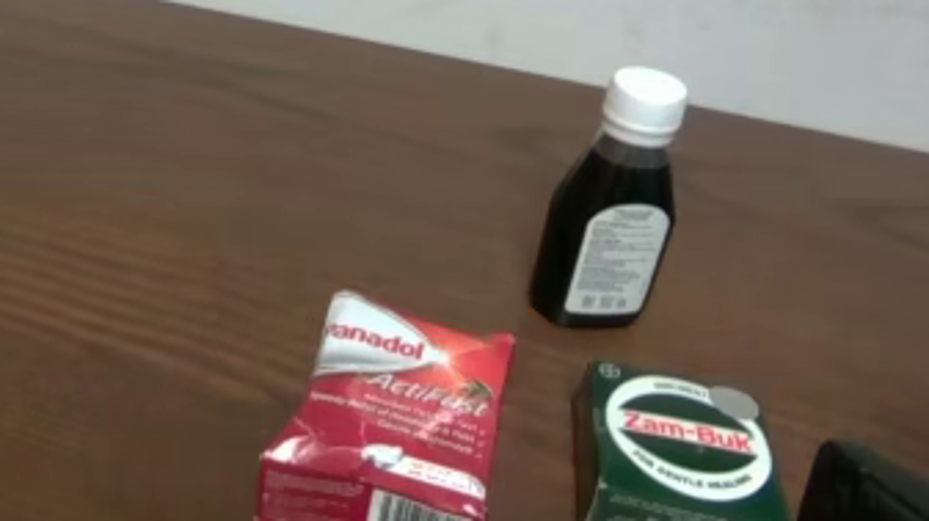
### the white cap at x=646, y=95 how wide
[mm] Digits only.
28

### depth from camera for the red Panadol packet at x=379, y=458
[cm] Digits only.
26.7

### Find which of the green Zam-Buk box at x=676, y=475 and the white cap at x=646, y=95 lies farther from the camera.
white cap

